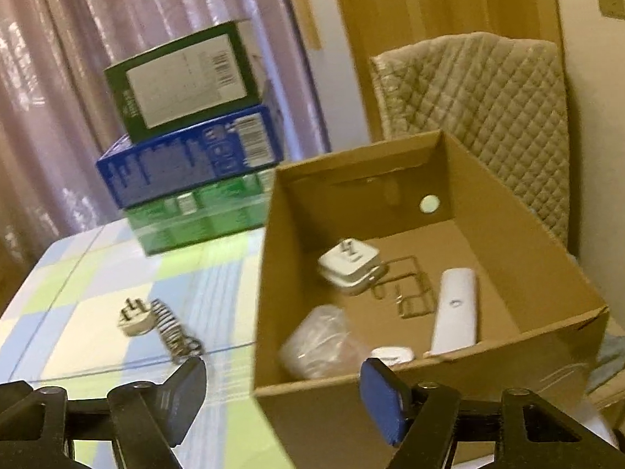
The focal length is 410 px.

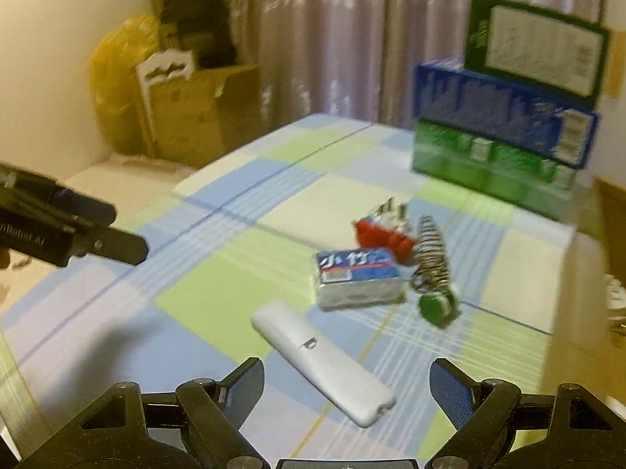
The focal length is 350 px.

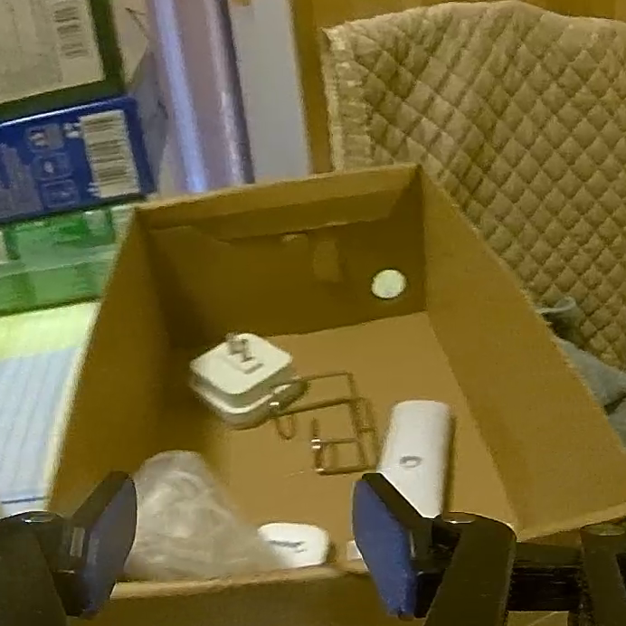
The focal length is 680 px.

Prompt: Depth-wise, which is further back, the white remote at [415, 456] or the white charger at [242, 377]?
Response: Looks like the white charger.

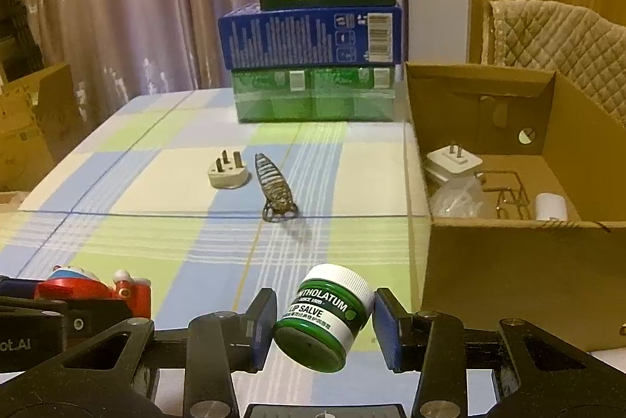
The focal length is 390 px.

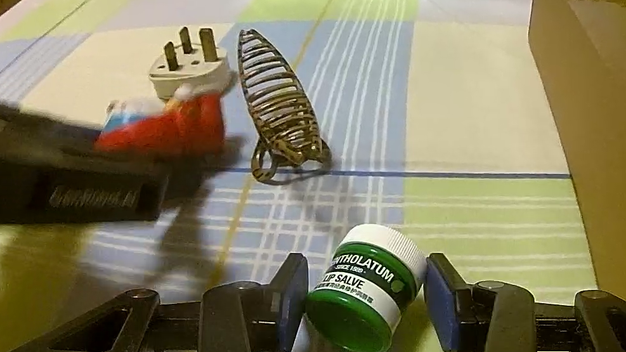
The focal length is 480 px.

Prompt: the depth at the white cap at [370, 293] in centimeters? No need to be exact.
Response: 12 centimeters from the camera.

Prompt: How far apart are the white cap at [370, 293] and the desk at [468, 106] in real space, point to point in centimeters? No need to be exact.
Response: It comes to 17 centimeters.

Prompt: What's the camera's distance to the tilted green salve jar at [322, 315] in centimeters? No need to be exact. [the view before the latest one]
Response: Somewhere near 12 centimeters.

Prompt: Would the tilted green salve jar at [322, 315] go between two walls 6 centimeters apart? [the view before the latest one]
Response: Yes.

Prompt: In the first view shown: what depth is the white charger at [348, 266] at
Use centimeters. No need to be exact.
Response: 46 centimeters or so.

